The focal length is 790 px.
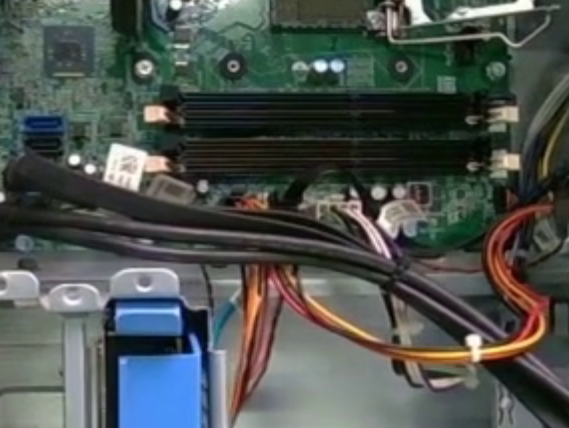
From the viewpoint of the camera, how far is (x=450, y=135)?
0.36 metres

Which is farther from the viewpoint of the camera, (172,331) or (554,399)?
(554,399)

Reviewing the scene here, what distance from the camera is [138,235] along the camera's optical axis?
0.26 m

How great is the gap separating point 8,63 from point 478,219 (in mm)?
216

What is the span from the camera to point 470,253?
35.8 centimetres

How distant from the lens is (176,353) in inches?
7.80

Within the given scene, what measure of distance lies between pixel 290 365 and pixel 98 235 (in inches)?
5.15

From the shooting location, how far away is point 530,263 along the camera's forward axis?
34.7cm

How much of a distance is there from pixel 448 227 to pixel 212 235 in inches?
5.18

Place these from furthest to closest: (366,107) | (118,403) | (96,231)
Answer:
(366,107) > (96,231) > (118,403)

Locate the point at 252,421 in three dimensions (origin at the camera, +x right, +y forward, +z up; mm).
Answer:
(-15, 353, -93)

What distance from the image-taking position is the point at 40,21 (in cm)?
33.4

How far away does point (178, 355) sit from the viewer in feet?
0.65

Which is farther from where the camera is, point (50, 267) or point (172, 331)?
point (50, 267)

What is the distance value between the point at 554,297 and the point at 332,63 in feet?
0.44

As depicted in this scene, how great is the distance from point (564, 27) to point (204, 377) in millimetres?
241

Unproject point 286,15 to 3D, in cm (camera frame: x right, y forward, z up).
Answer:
(0.0, 35.4, 8.6)

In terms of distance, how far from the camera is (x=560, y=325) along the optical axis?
33.4 centimetres

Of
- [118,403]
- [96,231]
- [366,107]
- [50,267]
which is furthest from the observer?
[366,107]

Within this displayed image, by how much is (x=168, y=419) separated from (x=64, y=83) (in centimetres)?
18.7

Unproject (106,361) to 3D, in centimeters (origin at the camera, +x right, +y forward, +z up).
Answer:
(-4.5, 19.6, -3.8)

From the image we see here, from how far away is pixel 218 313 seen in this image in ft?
0.95

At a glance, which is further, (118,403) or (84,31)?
(84,31)
